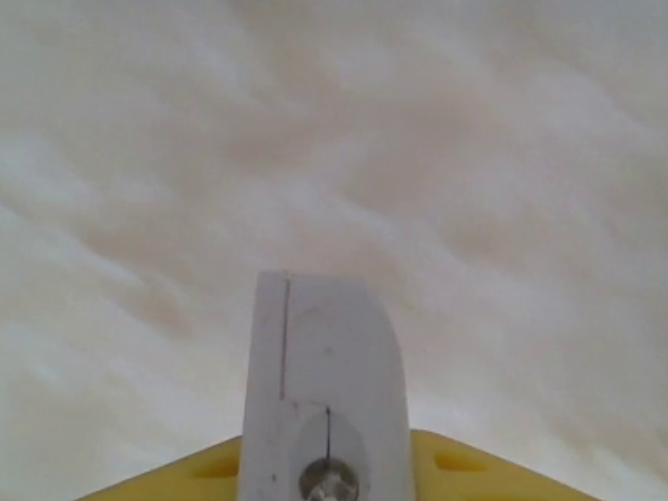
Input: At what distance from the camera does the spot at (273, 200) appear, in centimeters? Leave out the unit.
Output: 23.9
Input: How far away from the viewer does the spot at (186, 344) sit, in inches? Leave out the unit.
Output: 9.6
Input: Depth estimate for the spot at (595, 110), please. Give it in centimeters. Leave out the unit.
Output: 23.1
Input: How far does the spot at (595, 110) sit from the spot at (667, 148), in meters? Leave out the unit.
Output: 0.027
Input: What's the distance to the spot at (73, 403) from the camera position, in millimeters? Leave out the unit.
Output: 248
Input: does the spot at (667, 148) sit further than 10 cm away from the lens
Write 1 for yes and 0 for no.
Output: 1
